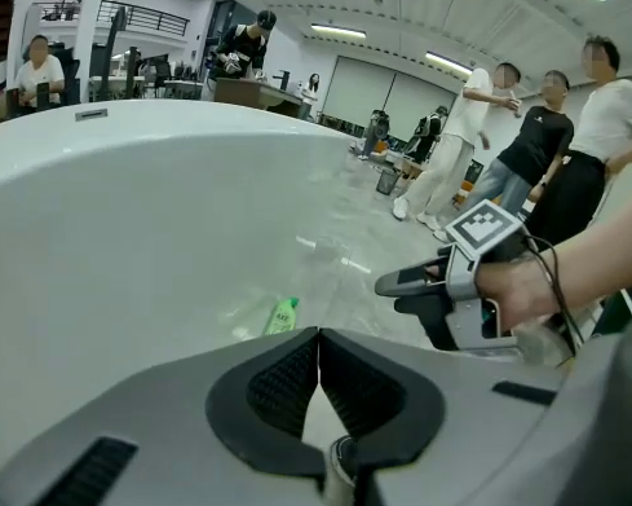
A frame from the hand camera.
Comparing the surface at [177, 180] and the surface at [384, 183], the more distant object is the surface at [384, 183].
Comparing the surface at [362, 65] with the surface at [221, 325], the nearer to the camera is the surface at [221, 325].
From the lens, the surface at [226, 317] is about 0.4m away.
